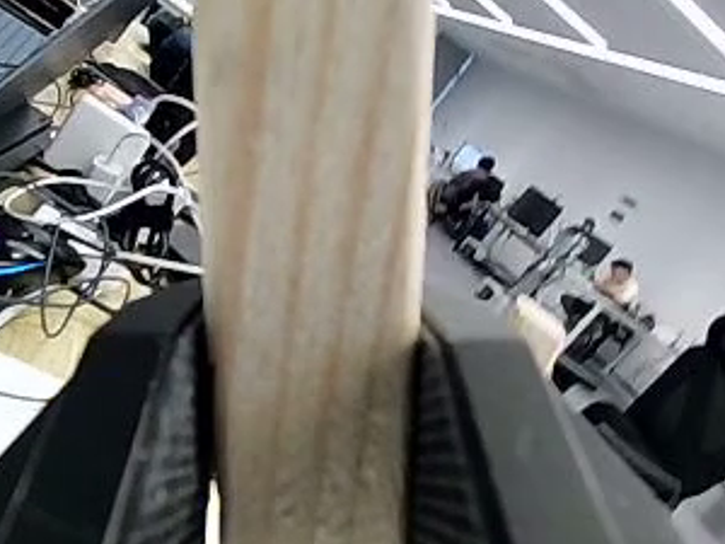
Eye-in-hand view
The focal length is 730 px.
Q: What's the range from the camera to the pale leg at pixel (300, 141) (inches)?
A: 2.9
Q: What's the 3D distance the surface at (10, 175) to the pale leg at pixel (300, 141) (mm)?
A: 598
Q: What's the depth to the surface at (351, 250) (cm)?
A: 7.6
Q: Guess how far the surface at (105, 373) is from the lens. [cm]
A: 7.1
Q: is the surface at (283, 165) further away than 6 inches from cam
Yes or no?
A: No
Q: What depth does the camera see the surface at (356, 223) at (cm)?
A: 7.5
